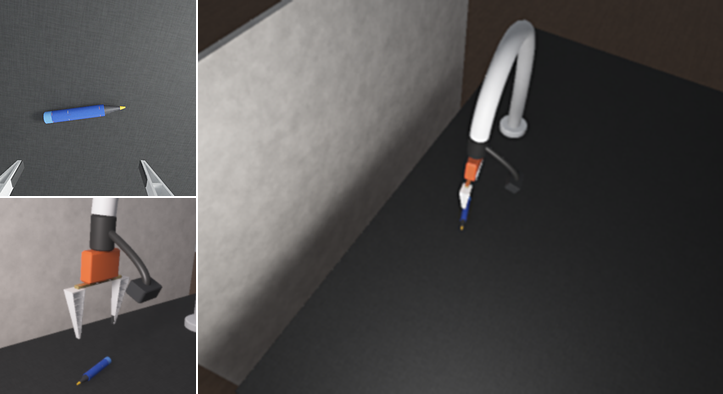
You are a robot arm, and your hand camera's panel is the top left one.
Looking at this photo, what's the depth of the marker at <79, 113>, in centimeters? 21.4 centimeters
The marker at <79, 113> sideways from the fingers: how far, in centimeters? left by 1.0 centimeters
